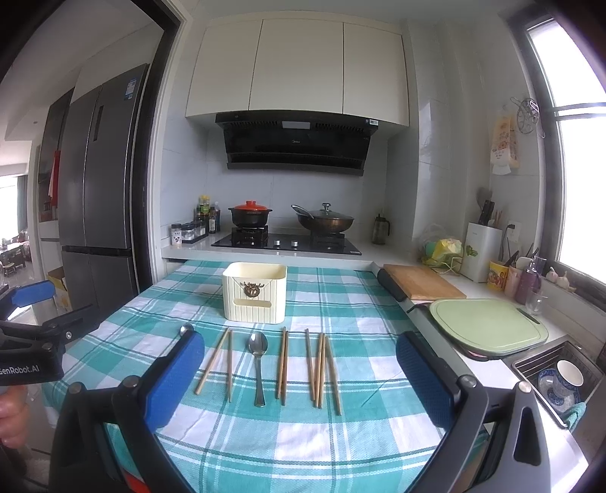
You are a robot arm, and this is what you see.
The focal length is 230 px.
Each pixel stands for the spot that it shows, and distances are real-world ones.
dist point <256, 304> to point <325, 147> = 110.3 cm
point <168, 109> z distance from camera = 83.9 cm
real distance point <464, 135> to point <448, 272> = 68.0 cm
